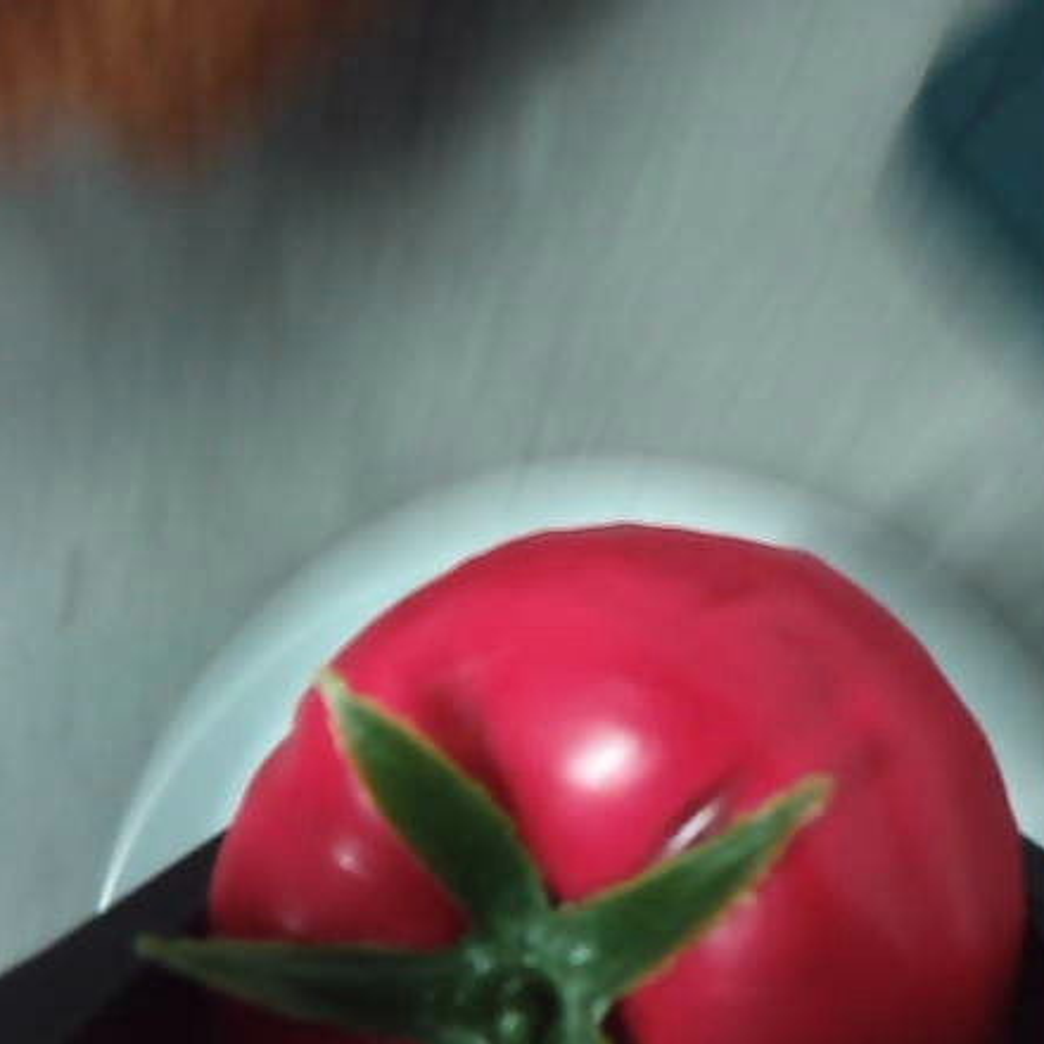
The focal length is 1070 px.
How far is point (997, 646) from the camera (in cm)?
20.2
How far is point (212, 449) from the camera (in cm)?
22.8
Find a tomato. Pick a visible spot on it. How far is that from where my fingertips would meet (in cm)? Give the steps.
Where the fingertips would meet: at (613, 823), depth ≈ 12.3 cm
Tomato: at (637, 686), depth ≈ 8.1 cm
Ahead = object depth − fingertip depth = 8.1 − 12.3 = -4.2 cm
Right of the fingertips ≈ 0.1 cm
Down from the fingertips ≈ -2.0 cm
Distance = √(ahead² + right² + down²) = √((-4.2)² + 0.1² + (-2.0)²) = 4.7 cm
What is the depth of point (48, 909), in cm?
21.7
